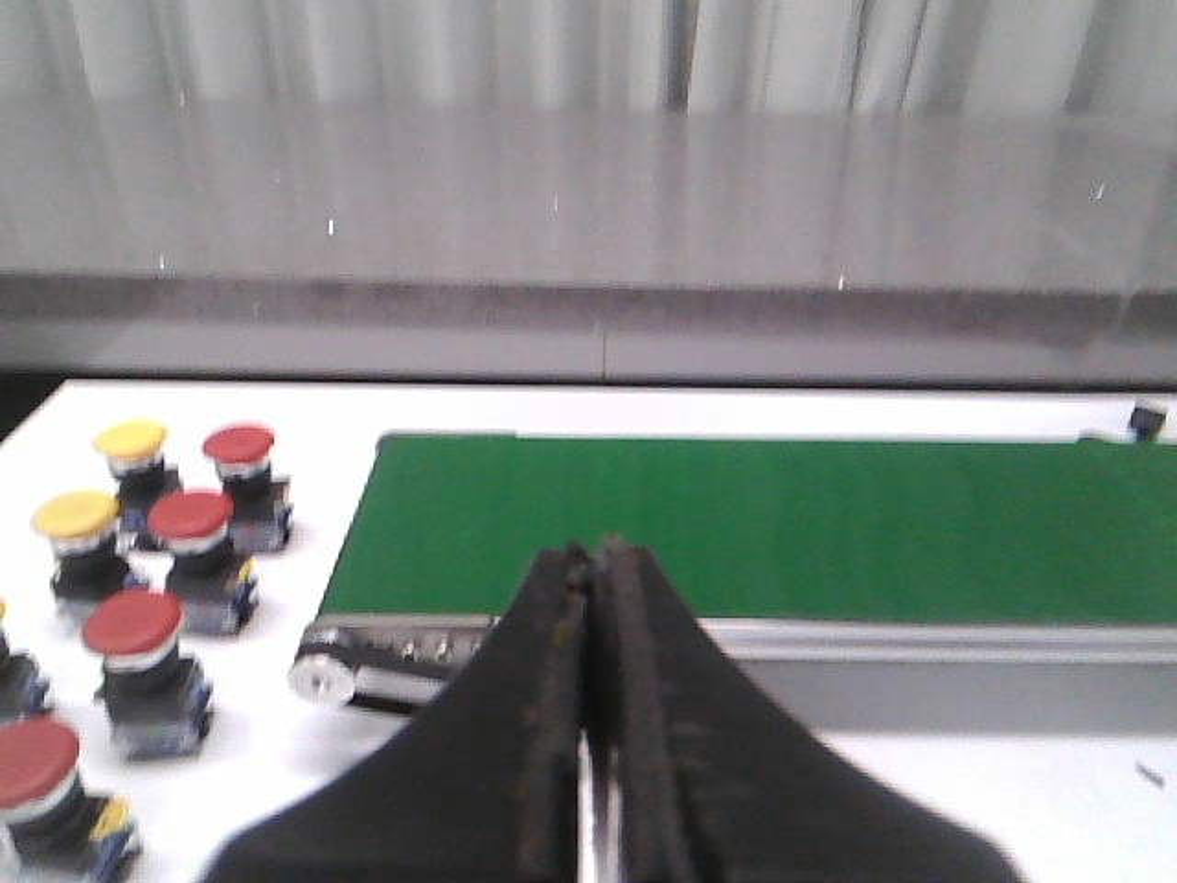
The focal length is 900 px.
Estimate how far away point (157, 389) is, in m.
0.689
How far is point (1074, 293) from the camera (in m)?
0.650
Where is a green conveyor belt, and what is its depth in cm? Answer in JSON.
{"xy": [879, 532], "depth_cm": 44.1}
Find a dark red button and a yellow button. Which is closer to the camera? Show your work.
Dark red button: pixel (39, 745), depth ≈ 32.1 cm
Yellow button: pixel (70, 516), depth ≈ 43.9 cm
Depths: 32.1 < 43.9
Closer to the camera: dark red button
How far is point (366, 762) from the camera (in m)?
0.070
